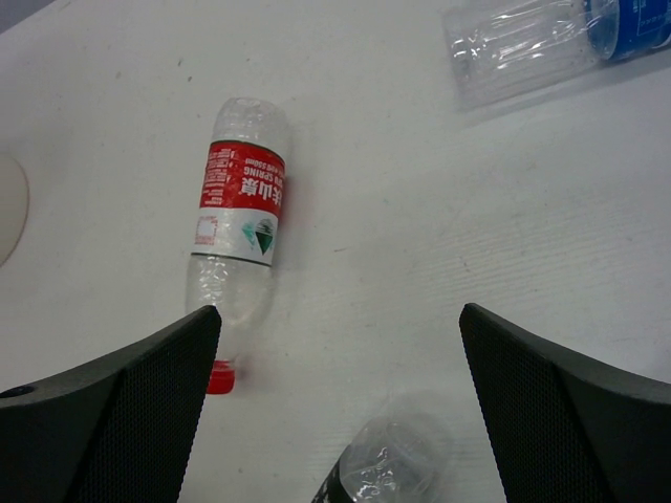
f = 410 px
[request] Find the distance between point (645, 225) and the camera. Use cm. Format: JSON
[reply] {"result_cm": 25.2}
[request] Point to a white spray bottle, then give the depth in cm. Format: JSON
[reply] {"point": null, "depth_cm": null}
[request] Point to a red-labelled bottle, then give the depth in cm. Format: JSON
[reply] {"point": [239, 215], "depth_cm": 29.8}
